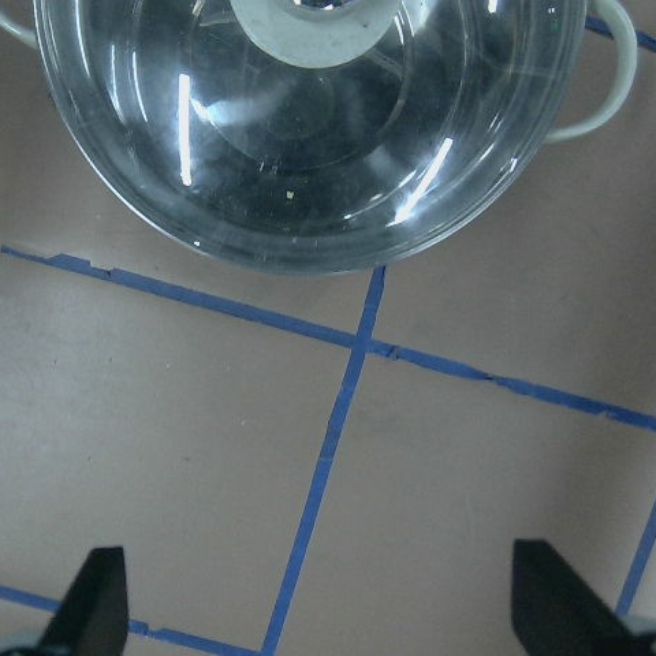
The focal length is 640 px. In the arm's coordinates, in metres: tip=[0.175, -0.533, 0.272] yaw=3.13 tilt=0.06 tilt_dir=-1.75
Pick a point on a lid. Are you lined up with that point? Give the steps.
Lid: at (275, 160)
Where the gripper would land: (283, 391)
Offset right in the picture ≈ -0.003 m
Offset up in the picture ≈ 0.145 m
Picture right, in the arm's axes = (cos(yaw), sin(yaw)) = (cos(3.13), sin(3.13)) = (-1.000, 0.012)
Picture up, in the arm's axes = (-sin(yaw), cos(yaw)) = (-0.012, -1.000)
Move = offset right × picture right + offset up × picture up = -0.003 × (-1.000, 0.012) + 0.145 × (-0.012, -1.000) = (0.001, -0.145) m
Goal = tip + move = (0.175, -0.533) + (0.001, -0.145) = (0.176, -0.678) m
Distance to move = √(0.001² + (-0.145)²) = 0.145 m
Lined up (within 0.02 m)? 0.145 ≥ 0.02, so no
